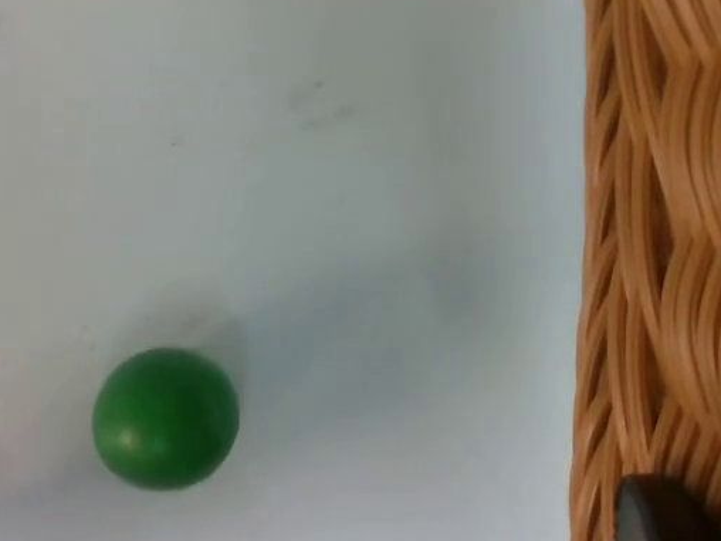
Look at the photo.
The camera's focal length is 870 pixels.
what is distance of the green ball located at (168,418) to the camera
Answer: ~0.250 m.
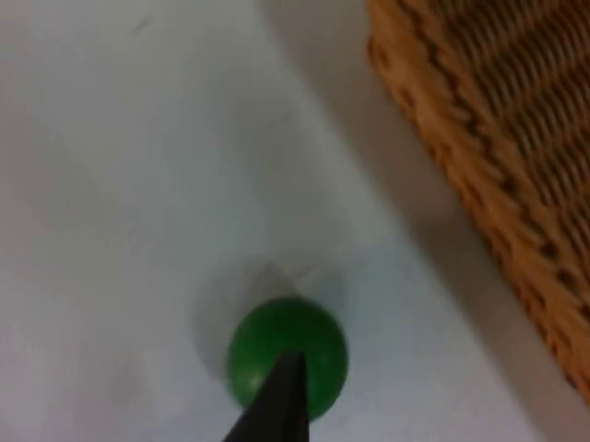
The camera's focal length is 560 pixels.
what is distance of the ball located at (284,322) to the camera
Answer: ~0.187 m.
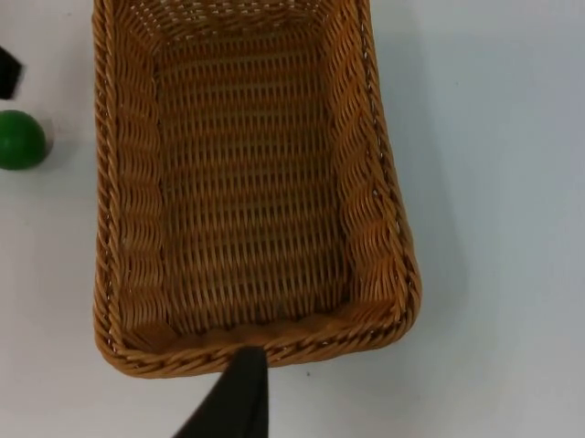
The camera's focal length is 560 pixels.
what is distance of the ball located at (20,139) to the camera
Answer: ~0.402 m.
